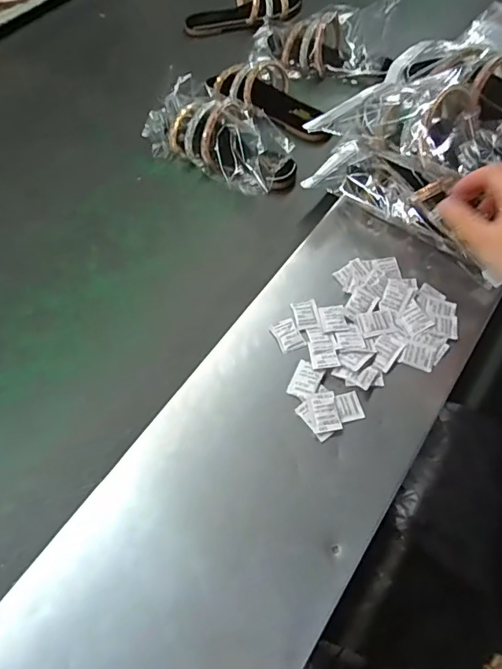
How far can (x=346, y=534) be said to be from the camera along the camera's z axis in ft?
1.420

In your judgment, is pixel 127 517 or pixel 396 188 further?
pixel 396 188

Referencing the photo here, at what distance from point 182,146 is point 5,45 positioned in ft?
1.480

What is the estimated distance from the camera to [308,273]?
1.936 feet

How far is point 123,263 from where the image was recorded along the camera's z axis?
644 millimetres

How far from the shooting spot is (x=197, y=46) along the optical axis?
91.7 cm

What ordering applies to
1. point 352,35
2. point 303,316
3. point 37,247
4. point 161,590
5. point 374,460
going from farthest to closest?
1. point 352,35
2. point 37,247
3. point 303,316
4. point 374,460
5. point 161,590

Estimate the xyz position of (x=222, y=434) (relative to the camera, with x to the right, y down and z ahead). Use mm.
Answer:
(-29, 101, 477)

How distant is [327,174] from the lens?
2.090 feet

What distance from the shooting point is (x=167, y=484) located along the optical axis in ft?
1.489

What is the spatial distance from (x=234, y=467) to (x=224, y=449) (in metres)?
0.020

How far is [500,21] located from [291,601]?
1.016m

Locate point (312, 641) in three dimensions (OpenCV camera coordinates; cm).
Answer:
(5.1, 25.6, 39.7)

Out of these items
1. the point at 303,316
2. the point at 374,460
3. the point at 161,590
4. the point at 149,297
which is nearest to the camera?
the point at 161,590

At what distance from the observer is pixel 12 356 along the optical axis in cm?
56.6

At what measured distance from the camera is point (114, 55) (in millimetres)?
875

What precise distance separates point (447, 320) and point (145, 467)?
362mm

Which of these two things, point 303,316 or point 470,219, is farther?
point 303,316

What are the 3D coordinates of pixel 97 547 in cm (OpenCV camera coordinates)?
(-13.7, 19.0, 42.6)

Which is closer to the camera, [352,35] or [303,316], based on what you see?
[303,316]

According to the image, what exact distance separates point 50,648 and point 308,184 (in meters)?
0.578

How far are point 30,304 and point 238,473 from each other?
353mm

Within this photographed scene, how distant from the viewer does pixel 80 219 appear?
70.0cm
